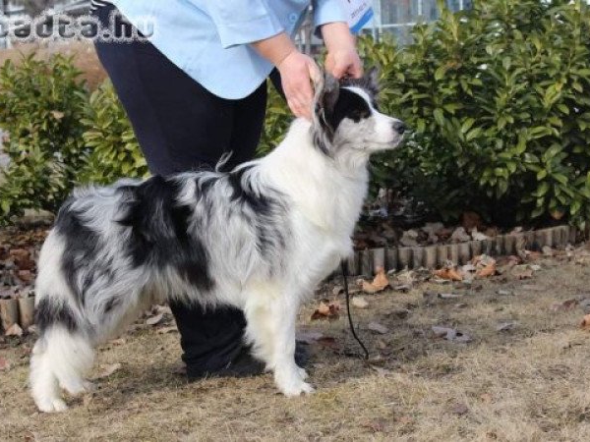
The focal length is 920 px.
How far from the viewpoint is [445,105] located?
6251 mm

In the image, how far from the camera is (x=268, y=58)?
340 cm

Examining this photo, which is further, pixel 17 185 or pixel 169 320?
pixel 17 185

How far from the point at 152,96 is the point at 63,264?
755mm

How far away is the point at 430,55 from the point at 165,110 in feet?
10.0

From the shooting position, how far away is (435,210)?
687 centimetres

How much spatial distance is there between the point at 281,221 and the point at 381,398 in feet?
2.67

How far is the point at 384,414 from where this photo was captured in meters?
3.50

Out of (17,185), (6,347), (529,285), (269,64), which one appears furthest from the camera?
(17,185)

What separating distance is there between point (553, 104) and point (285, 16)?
10.6 ft

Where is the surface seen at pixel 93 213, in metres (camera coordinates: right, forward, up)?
(-0.79, 3.60, 0.03)

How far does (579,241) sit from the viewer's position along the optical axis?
677cm

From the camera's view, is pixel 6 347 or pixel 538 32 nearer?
pixel 6 347

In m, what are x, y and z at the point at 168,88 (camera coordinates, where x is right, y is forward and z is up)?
(-0.50, 3.65, 0.53)

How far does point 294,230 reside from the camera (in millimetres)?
3688

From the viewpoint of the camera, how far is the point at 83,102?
22.1 ft

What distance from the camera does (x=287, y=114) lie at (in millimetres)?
5898

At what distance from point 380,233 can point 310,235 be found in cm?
299

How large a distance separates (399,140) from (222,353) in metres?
1.24

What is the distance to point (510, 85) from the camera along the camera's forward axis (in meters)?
6.22

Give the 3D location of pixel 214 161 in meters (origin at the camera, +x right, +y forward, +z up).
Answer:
(-0.34, 3.92, 0.25)

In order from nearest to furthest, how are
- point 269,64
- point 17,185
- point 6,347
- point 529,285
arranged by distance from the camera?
point 269,64, point 6,347, point 529,285, point 17,185

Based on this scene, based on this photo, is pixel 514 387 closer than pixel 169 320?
Yes
